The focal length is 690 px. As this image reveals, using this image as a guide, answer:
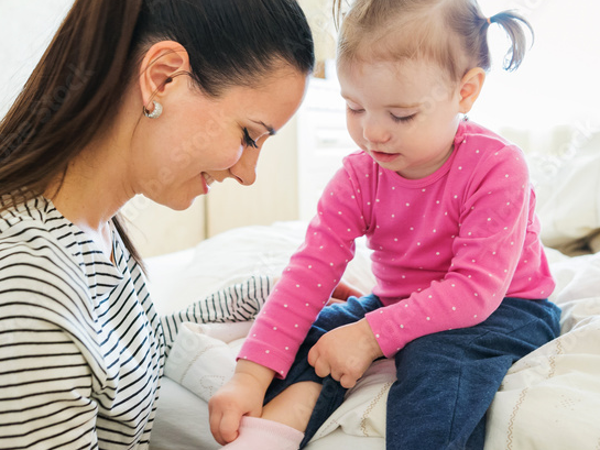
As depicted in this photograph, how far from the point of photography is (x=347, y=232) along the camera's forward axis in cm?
101

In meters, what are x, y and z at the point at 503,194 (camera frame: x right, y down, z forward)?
(0.27, -0.04, 0.91)

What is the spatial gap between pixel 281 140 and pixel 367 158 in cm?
199

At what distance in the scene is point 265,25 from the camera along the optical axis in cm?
72

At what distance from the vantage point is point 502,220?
896 millimetres

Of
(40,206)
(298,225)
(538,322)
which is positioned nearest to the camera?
(40,206)

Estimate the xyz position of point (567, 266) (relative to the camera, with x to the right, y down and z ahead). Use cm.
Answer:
(49, 7, 129)

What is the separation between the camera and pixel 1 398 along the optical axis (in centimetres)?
54

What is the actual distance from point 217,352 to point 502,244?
0.40 m

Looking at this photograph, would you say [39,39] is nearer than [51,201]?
No

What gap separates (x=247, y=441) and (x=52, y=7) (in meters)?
1.80

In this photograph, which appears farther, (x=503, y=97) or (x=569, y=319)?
(x=503, y=97)

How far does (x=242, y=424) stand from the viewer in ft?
2.66

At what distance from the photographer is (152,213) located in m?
2.68

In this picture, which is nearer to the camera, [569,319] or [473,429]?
[473,429]

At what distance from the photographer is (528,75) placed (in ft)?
10.1

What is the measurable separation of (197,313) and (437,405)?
1.45 ft

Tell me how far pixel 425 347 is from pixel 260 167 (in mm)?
2198

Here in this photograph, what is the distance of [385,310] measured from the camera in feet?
2.87

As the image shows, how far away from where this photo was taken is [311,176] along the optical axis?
311 centimetres

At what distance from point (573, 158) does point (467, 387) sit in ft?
4.26

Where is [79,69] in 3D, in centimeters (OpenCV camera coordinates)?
(-22, -16, 68)

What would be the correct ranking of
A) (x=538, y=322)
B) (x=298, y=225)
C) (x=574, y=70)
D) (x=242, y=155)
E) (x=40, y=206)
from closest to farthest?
(x=40, y=206) → (x=242, y=155) → (x=538, y=322) → (x=298, y=225) → (x=574, y=70)
